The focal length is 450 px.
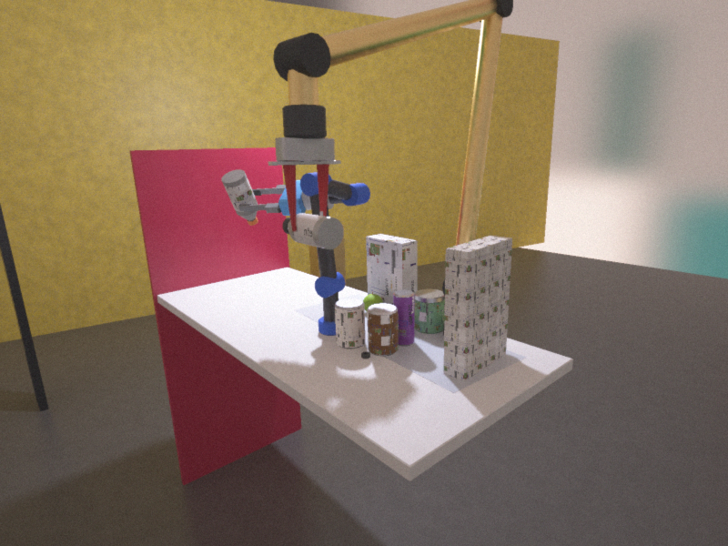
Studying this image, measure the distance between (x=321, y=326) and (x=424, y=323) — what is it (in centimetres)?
27.3

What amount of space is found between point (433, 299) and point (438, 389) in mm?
301

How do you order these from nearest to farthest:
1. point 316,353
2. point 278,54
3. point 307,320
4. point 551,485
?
point 278,54 → point 316,353 → point 307,320 → point 551,485

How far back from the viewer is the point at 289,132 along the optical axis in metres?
0.70

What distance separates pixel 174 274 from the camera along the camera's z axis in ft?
5.40

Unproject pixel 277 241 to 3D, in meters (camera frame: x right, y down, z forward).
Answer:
(-0.364, -0.132, 1.900)

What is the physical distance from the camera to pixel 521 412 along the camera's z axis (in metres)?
2.25

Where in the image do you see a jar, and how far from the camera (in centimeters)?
(429, 311), 118.2 centimeters

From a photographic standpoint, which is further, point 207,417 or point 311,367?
point 207,417

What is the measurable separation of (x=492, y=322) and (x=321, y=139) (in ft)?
1.81

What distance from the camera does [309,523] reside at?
5.292 ft

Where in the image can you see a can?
(382, 329)

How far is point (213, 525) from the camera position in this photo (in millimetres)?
1618

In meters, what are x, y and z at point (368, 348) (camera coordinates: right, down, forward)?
(0.010, 0.186, 1.111)

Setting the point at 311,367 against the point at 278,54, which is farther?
the point at 311,367

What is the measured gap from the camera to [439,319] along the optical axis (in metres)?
1.19

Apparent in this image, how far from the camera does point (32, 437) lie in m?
2.17

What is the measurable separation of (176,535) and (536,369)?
138.0 cm

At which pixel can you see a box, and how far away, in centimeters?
[476,305], 93.5 centimeters

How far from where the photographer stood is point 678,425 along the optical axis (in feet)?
6.91
